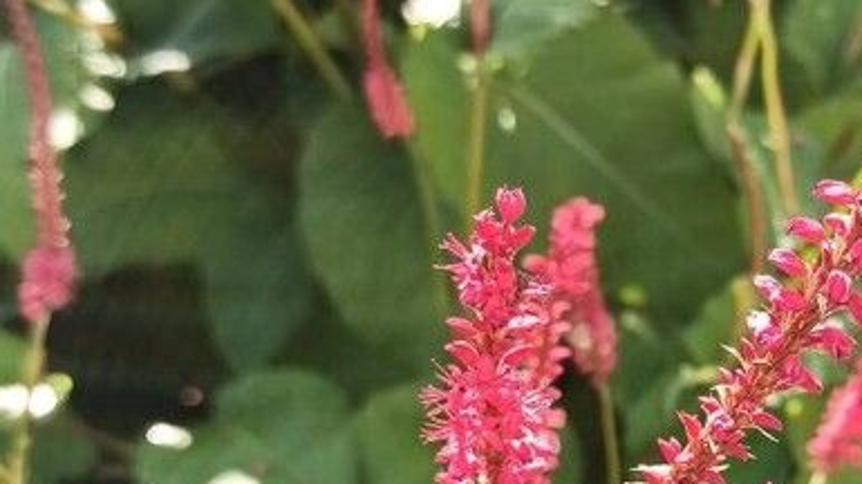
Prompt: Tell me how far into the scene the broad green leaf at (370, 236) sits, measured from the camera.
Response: Approx. 22.7 inches

